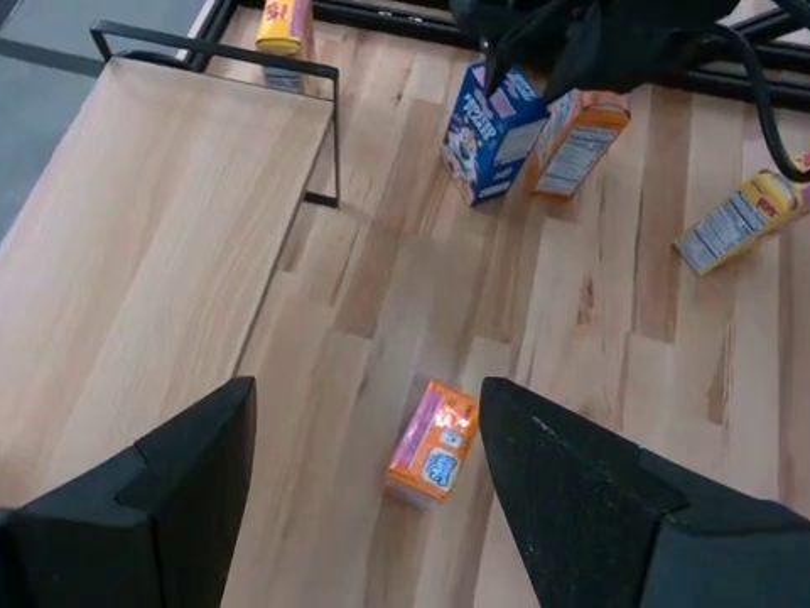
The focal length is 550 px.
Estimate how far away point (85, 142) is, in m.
0.42
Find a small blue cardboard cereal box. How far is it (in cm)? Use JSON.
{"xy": [496, 124], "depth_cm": 45.4}
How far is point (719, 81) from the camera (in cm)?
58.7
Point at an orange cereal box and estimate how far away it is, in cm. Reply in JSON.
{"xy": [441, 433], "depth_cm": 35.3}
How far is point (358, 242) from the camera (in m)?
0.55
